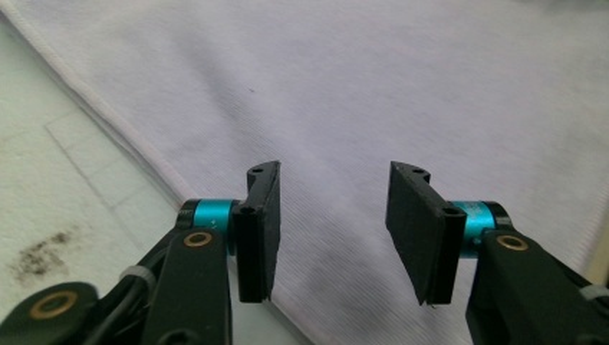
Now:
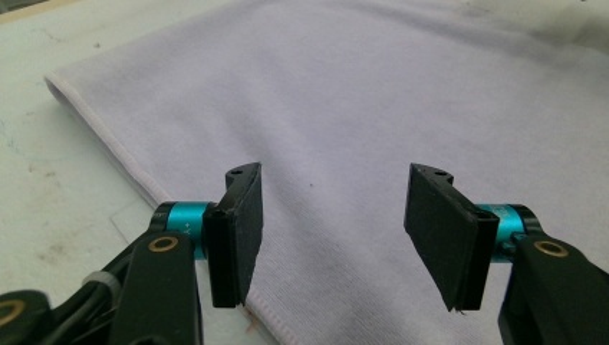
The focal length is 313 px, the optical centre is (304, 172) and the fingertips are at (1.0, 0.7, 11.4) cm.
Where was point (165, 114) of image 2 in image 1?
[111, 33]
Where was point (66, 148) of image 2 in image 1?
[2, 63]
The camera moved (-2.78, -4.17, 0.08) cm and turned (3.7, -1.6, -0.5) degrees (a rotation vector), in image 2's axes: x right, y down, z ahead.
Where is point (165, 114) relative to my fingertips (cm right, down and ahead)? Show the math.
Match in image 1: (111, 33)
Lens distortion: small
Corrected for the turn = (111, 33) rotated by (-3.7, 1.6, 0.5) degrees = (129, 57)
Disparity in y = 57 - 114 = -57 px
Pixels from centre = 57 - 172 = -115 px
Depth = (focal length * move down - pixels from centre * move ahead) / disparity = (313 * (-4.17) - (-115) * 0.08) / (-57) = (-1305.21 - (-9.2)) / (-57) = -1296.01 / (-57) = 22.7 cm
Right of the camera = (x - centre x) * depth / focal length = (165 - 304) * 22.7 / 313 = -10.1 cm
Down from the camera = (y - centre y) * depth / focal length = (114 - 172) * 22.7 / 313 = -4.2 cm
Offset = (right, down, depth) - fingertips = (-10.1, -4.2, 22.7) - (1.0, 0.7, 11.4) = (-11.1, -4.9, 11.3) cm
Would the fingertips close on that exact spot? no
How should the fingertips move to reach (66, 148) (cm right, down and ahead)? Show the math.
Match in image 1: (2, 63)
Lens distortion: small
Corrected for the turn = (2, 63) rotated by (-3.7, 1.6, 0.5) degrees = (25, 85)
Disparity in y = 85 - 148 = -63 px
Pixels from centre = 85 - 172 = -87 px
Depth = (focal length * move down - pixels from centre * move ahead) / disparity = (313 * (-4.17) - (-87) * 0.08) / (-63) = (-1305.21 - (-6.96)) / (-63) = -1298.25 / (-63) = 20.6 cm
Right of the camera ≈ -15.9 cm
Down from the camera ≈ -1.6 cm
Offset = (right, down, depth) - fingertips = (-15.9, -1.6, 20.6) - (1.0, 0.7, 11.4) = (-16.9, -2.3, 9.2) cm
Would the fingertips close on that exact spot? no
